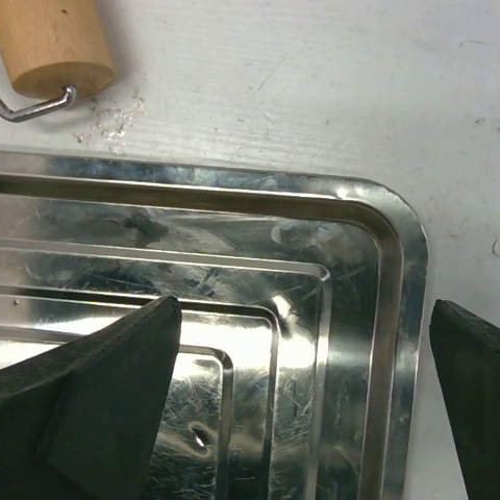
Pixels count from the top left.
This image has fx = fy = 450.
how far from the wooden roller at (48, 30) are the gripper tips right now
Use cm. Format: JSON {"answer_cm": 14.3}
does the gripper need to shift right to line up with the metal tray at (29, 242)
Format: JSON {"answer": false}
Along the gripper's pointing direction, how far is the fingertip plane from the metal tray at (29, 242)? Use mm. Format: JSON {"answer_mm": 59}
